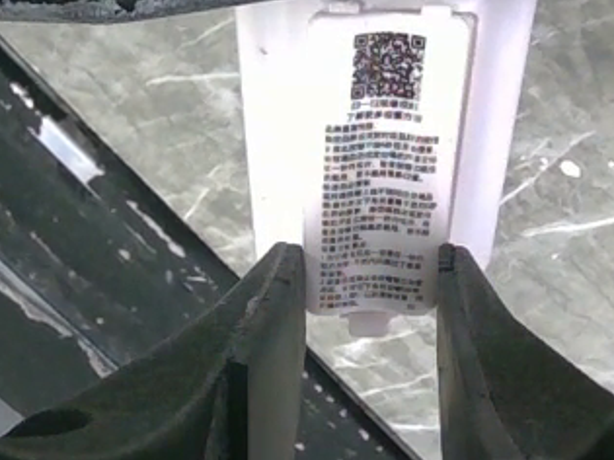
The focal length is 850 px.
how far away is the point at (141, 110) from the camera in this shot
(Unit: inches) Answer in a sentence. From where the picture was taken, the point at (141, 110) is about 12.8 inches away.
Tell me the distance from the camera to the point at (269, 427). (Unit: inches) Answer in a sentence. From the lens, the point at (269, 427) is about 4.2 inches away.
I need to know: is the point at (422, 289) over 3 inches from the camera? Yes or no? Yes.
Tell me: the point at (55, 186) or the point at (476, 57), which is nearer the camera? Answer in a sentence. Checking the point at (55, 186) against the point at (476, 57), the one with less depth is the point at (476, 57).
what is distance of the point at (108, 104) to the camera
(Unit: inches) Answer in a sentence. From the lens, the point at (108, 104) is about 12.8 inches away.
